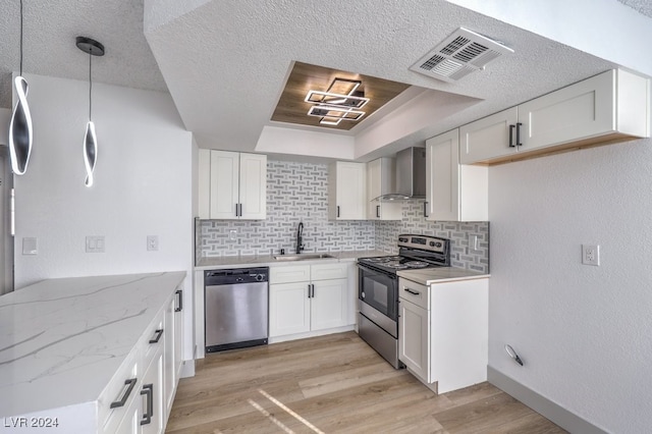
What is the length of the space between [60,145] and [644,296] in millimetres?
3946

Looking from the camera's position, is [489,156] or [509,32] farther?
[489,156]

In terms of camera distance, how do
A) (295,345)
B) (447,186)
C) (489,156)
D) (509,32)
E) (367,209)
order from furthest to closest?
(367,209)
(295,345)
(447,186)
(489,156)
(509,32)

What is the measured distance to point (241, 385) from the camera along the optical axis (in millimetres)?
2338

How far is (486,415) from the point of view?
200 cm

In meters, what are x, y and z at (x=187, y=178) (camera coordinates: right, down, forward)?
(-1.20, -0.33, 2.43)

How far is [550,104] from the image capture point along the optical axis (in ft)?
5.48

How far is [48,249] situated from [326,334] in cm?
271

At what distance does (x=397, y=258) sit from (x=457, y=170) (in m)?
1.36

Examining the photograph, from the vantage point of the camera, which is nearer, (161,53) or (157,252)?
(161,53)

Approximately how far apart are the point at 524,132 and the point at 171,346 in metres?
2.74

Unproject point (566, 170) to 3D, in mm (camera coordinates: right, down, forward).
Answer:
(1619, -312, 1871)

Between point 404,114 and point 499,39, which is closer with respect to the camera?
point 499,39

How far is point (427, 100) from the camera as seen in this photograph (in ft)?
7.61

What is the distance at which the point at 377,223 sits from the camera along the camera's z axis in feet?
13.7

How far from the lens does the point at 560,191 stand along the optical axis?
6.24 feet

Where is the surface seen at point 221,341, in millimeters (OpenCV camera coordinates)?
(-1075, 1284, 2865)

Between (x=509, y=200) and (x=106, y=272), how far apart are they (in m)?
3.29

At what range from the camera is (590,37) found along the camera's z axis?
1306 mm

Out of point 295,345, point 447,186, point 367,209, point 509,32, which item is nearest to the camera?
point 509,32

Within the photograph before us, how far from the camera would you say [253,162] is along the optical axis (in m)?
3.29

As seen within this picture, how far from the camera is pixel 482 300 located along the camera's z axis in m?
2.40

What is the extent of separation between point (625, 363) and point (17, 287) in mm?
4003
